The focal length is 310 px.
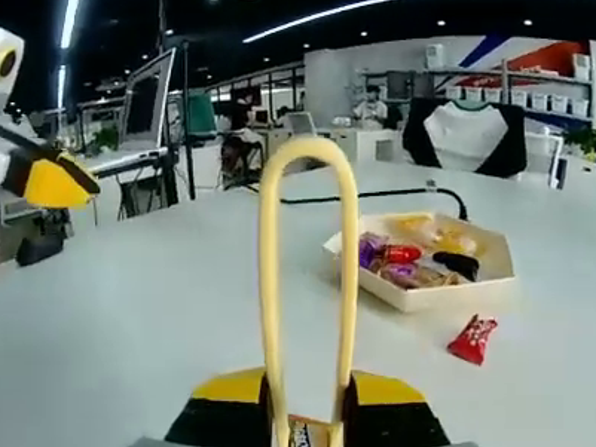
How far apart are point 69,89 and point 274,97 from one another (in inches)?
145.10

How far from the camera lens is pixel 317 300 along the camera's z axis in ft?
0.933

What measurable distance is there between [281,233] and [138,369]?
0.953 ft

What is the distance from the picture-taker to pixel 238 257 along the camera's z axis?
383 mm

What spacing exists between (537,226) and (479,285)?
0.337m

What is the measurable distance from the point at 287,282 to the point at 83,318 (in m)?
0.220

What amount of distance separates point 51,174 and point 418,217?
0.400 meters

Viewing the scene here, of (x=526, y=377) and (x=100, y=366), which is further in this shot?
(x=100, y=366)

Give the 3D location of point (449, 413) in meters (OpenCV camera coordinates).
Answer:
(0.091, 0.115, 0.148)

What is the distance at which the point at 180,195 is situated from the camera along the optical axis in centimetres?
203.3

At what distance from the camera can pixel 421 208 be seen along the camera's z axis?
54.2 cm

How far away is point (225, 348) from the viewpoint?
22.5cm

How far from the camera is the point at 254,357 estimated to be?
0.215m

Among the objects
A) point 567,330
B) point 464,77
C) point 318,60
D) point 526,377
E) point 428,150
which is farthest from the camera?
point 318,60

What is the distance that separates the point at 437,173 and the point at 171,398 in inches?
36.94

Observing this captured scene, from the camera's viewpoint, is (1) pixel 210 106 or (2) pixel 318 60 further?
(2) pixel 318 60

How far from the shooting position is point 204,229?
49.3 centimetres

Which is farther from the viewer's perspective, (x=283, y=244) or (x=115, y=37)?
(x=115, y=37)

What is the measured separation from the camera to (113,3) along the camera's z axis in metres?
2.582

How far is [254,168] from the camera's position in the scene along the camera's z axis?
4546 mm

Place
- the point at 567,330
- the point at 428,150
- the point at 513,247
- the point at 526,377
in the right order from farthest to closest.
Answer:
the point at 428,150, the point at 513,247, the point at 567,330, the point at 526,377

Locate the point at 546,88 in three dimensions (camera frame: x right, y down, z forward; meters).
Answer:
(3.553, -1.996, 3.140)

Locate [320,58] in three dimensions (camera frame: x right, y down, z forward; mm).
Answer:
(382, -2978, 5083)
